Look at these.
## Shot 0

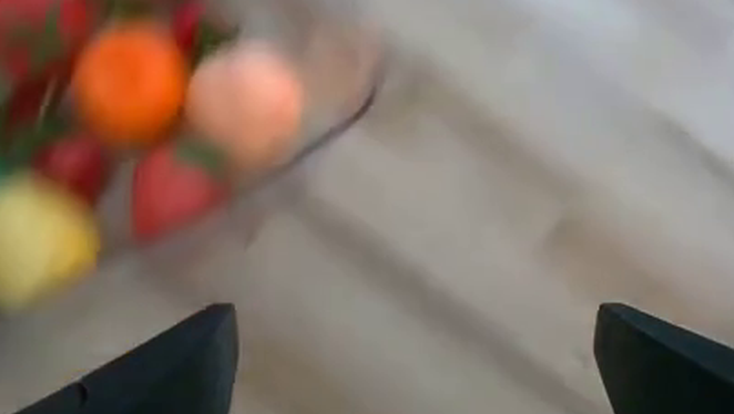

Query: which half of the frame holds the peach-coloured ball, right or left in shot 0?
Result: left
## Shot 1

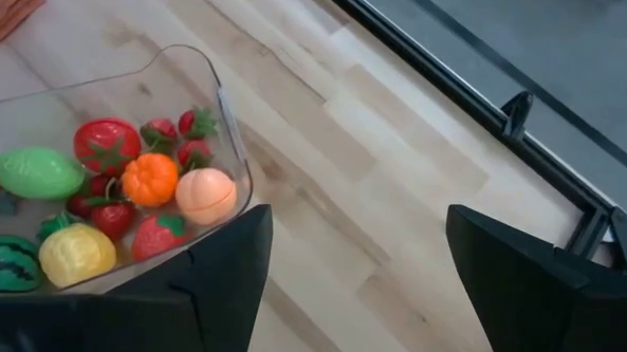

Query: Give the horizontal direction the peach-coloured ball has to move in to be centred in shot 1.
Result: right
